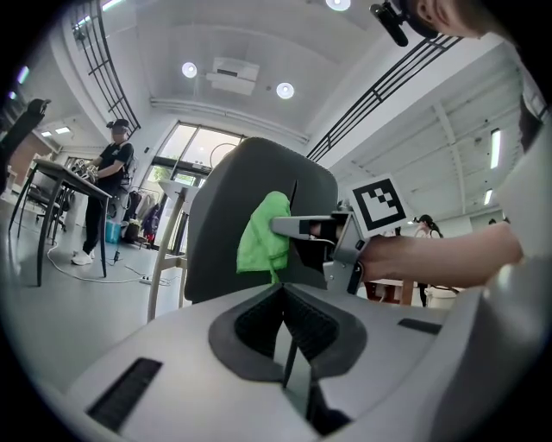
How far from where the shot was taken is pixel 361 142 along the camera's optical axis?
177.0 centimetres

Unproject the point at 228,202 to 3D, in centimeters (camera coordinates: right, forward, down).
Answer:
(-10.0, 25.9, -3.5)

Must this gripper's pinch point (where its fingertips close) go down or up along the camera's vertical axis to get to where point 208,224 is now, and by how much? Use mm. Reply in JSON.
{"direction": "up", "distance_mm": 43}

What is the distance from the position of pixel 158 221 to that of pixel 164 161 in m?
1.993

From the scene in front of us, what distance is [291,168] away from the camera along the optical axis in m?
0.314

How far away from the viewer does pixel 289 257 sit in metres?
0.312

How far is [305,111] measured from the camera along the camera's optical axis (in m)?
3.748

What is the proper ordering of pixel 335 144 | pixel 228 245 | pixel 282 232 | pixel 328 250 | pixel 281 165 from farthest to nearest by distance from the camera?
pixel 335 144 → pixel 281 165 → pixel 228 245 → pixel 282 232 → pixel 328 250

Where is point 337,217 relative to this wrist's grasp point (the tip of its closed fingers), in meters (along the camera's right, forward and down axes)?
(0.071, 0.052, -0.057)

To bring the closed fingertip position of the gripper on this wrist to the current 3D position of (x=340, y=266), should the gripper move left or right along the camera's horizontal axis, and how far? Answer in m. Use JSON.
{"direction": "right", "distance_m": 0.076}

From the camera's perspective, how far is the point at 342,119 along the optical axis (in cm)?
255.8

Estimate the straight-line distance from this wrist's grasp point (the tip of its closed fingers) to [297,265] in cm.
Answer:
22.3

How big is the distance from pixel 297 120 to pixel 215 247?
548.1cm

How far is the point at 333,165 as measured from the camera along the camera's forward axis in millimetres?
2440

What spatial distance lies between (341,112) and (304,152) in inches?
79.35

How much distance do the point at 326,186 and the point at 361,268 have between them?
263mm

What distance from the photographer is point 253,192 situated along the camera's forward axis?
27.7 centimetres

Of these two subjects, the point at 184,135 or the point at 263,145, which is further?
the point at 184,135

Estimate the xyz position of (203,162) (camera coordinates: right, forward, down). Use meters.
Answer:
(-2.418, 3.763, -1.872)

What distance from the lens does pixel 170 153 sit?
3.386 m

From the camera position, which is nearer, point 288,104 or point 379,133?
point 379,133

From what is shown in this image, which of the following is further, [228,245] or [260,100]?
[260,100]

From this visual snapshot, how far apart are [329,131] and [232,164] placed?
381.9cm

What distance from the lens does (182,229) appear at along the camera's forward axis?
10.319 ft

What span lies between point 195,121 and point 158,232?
4.169 metres

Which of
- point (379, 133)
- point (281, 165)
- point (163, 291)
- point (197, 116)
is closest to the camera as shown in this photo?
point (281, 165)

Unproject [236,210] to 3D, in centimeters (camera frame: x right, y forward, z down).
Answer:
(-8.5, 26.5, -2.0)
